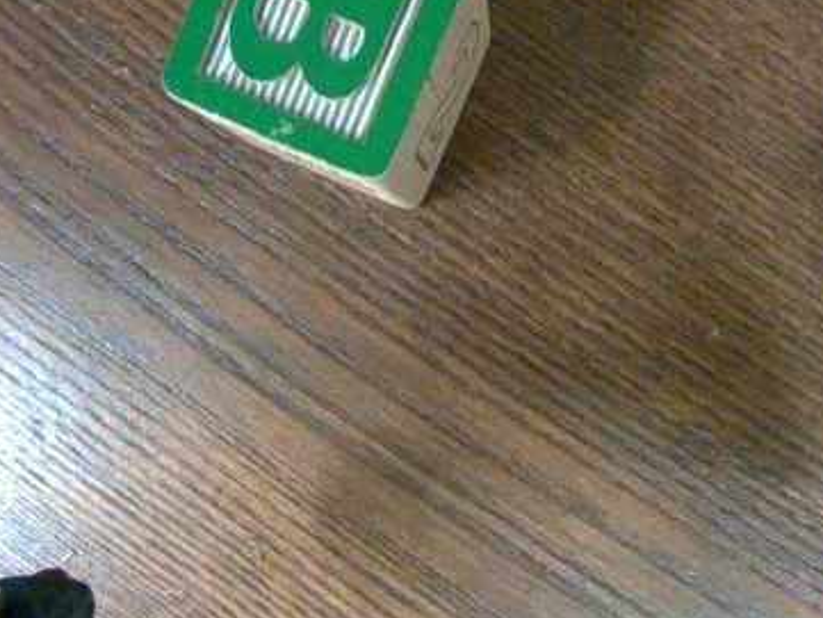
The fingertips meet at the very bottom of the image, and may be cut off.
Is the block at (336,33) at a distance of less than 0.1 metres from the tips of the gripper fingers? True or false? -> true
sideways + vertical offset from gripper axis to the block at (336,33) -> 0.013 metres to the left; 0.067 metres up
